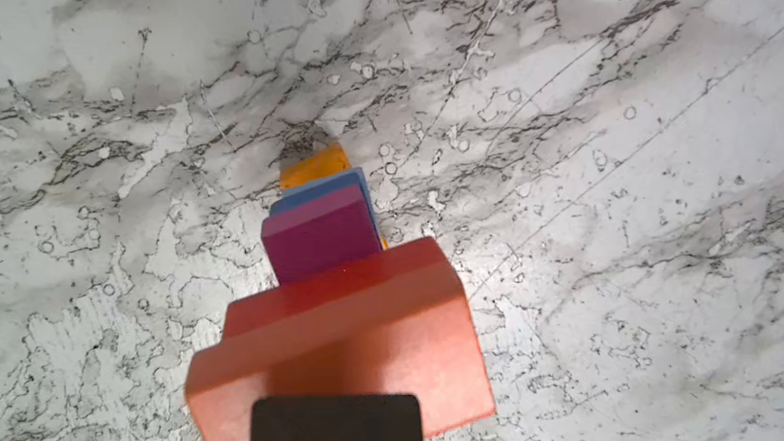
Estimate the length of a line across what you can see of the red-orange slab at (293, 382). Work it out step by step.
Actual span ≈ 5.9 cm
Edges: (192, 417), (473, 321)
Span in pixels = √((473 - 192)² + (417 - 321)²) = 297 px
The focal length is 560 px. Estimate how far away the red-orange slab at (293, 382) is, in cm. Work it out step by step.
Depth = focal length × actual span / span in pixels = 560 × 5.9 / 297 = 11.1 cm
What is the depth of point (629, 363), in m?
0.286
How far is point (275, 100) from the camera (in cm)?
23.2
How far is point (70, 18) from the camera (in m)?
0.216
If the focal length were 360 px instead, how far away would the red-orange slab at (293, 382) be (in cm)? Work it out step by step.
Depth = focal length × actual span / span in pixels = 360 × 5.9 / 297 = 7.2 cm
